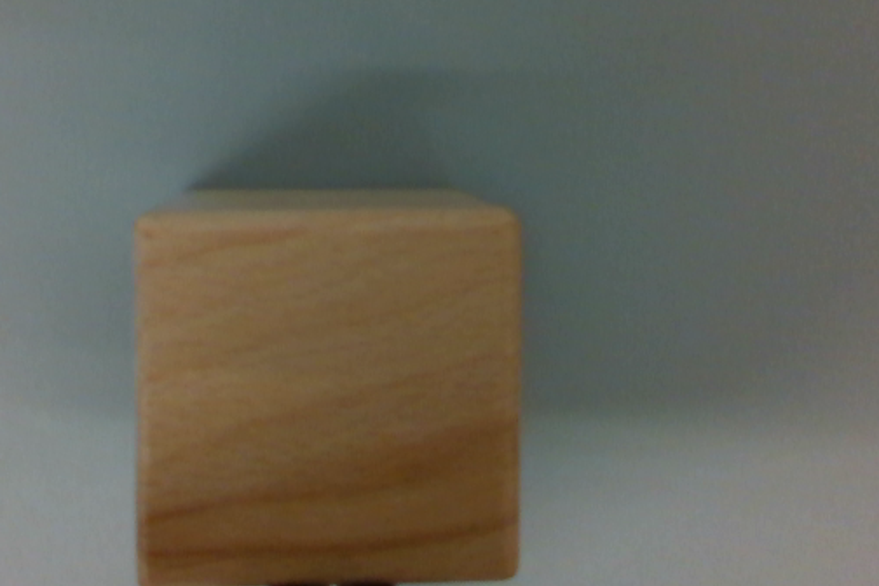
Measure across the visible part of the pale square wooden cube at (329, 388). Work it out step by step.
Physical size ≈ 4.2 cm
Endpoints: (138, 388), (518, 388)
Apparent size = 518 − 138 = 380 px
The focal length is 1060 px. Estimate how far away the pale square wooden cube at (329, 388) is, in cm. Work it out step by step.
Depth = focal length × physical size ÷ apparent size = 1060 × 4.2 ÷ 380 = 11.7 cm
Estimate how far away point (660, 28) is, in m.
0.161
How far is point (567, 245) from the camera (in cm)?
16.4
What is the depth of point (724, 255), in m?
0.165
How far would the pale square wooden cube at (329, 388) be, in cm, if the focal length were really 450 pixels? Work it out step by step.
Depth = focal length × physical size ÷ apparent size = 450 × 4.2 ÷ 380 = 5.0 cm
